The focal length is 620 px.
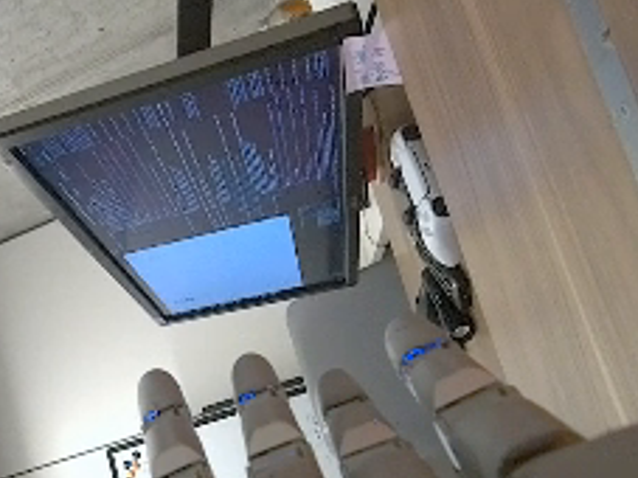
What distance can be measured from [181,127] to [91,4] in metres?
1.031

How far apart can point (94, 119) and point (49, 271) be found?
1962 mm

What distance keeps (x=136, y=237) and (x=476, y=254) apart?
49.7 cm

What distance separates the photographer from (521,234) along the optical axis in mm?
413

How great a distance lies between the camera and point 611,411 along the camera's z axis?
356mm

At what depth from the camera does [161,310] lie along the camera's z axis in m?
1.119

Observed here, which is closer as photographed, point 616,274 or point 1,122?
point 616,274

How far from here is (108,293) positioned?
234.7 cm

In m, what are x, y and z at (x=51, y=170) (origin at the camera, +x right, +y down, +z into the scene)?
(-0.293, -0.075, 0.665)

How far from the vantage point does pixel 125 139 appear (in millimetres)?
654

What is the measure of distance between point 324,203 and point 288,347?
1466mm

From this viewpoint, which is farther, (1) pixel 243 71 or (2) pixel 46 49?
(2) pixel 46 49

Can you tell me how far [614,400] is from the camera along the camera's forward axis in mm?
351

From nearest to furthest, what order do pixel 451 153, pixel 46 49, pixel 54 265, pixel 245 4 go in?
pixel 451 153 < pixel 46 49 < pixel 245 4 < pixel 54 265

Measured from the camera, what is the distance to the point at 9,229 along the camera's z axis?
7.622ft

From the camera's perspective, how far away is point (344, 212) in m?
0.930

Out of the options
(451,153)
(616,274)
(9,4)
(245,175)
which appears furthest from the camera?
(9,4)

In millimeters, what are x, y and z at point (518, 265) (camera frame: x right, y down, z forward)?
(114, 19, 430)

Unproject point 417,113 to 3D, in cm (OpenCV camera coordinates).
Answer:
(6.8, -8.5, 55.4)

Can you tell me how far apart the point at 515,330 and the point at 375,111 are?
2.262ft

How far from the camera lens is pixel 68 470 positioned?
2.156 meters

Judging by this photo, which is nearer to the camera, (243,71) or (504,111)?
(504,111)

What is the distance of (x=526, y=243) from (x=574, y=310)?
0.052 m
